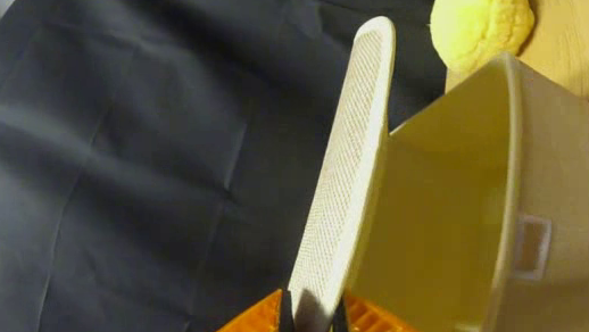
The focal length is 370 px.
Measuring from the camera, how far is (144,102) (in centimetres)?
86.5

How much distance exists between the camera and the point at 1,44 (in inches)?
33.56

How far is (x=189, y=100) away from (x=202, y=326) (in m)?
0.614

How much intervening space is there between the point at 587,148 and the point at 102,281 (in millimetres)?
909

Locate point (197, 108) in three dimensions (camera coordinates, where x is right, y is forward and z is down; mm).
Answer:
(-237, 872, -157)

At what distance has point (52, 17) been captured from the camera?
89.4cm

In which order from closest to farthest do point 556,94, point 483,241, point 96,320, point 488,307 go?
point 488,307, point 556,94, point 483,241, point 96,320

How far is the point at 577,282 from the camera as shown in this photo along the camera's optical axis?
6.49 inches

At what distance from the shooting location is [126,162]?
82.5cm

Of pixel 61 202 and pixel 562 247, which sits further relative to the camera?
pixel 61 202

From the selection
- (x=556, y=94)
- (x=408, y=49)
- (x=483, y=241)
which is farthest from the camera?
(x=408, y=49)

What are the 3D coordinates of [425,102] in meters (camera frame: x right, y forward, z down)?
(0.346, 0.926, -0.187)

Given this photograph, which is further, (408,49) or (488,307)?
(408,49)

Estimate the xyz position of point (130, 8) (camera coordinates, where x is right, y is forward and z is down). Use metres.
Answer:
(-0.481, 0.911, -0.509)

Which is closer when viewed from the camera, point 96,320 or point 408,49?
point 96,320

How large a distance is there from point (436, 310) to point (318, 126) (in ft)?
2.027

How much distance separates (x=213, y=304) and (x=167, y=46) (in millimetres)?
743

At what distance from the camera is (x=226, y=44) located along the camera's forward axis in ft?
3.018

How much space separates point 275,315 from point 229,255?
0.709 metres

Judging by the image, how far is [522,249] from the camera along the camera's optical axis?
0.521 ft

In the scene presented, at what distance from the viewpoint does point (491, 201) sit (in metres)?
0.393

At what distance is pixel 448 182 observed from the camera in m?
0.386

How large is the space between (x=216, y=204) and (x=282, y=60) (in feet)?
1.440
